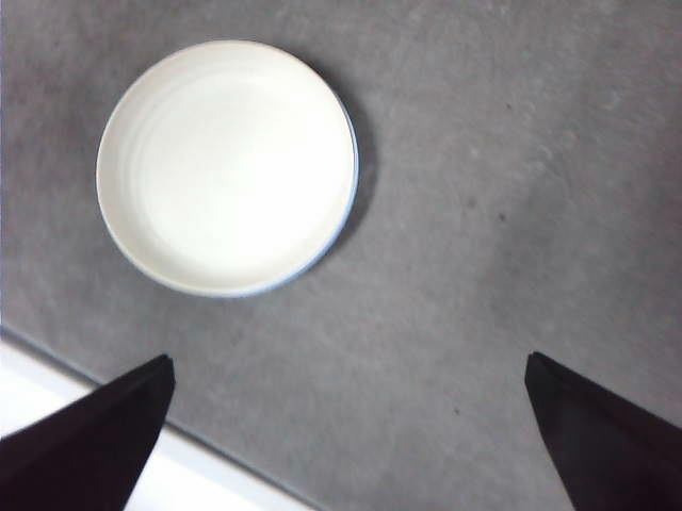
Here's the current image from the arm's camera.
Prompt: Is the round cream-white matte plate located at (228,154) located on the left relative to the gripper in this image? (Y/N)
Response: Y

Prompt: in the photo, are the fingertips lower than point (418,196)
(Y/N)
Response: Y

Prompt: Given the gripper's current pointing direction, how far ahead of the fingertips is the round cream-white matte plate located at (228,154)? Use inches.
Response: 11.5

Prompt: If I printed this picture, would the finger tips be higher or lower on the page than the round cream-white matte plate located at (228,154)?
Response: lower

